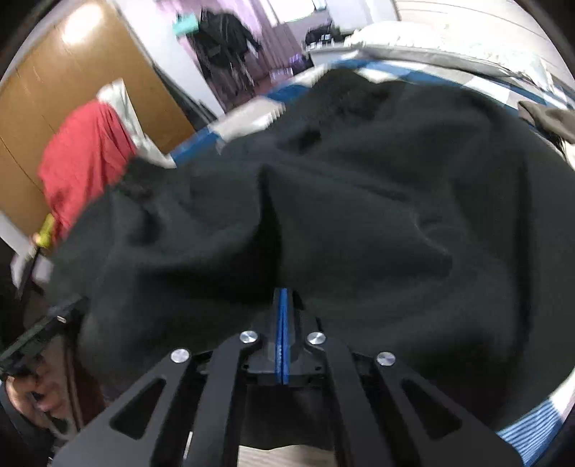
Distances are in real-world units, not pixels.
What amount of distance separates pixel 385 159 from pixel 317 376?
0.126m

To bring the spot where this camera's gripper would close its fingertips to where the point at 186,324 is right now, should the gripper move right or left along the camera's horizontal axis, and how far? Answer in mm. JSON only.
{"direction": "left", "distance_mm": 59}

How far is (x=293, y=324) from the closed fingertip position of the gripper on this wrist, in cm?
4.0

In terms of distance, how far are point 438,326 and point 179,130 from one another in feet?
5.790

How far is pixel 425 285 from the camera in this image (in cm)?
9.6

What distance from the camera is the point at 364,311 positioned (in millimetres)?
104

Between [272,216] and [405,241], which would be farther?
[272,216]

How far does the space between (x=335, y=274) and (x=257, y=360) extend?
64mm

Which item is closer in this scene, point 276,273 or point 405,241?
point 405,241

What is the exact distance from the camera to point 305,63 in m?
1.744

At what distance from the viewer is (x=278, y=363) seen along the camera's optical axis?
0.070 metres

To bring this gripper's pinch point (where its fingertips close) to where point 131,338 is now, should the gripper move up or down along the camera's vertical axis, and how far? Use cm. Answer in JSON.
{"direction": "down", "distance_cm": 2.2}

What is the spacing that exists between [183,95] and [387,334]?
72.95 inches

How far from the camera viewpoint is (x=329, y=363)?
0.210 feet

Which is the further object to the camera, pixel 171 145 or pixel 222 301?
pixel 171 145

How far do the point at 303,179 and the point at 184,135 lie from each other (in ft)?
5.486

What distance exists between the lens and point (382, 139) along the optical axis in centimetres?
12.5

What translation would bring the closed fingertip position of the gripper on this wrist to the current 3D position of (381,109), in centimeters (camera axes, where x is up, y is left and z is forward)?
(16.0, -8.8, 4.0)

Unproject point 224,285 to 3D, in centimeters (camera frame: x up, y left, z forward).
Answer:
(-2.5, 3.6, 11.9)

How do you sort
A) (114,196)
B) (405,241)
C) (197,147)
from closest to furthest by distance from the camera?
(405,241), (114,196), (197,147)

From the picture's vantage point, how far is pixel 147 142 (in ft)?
2.602

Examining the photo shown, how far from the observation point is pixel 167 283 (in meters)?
0.111

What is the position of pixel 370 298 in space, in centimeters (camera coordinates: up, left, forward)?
(-3.0, -4.3, 10.7)

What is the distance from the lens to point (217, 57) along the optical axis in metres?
1.447

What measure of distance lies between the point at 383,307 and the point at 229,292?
8.5 centimetres

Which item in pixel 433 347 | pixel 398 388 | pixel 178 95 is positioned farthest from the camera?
pixel 178 95

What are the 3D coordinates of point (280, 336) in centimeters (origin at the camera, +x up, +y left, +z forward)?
(-3.9, 0.3, 8.5)
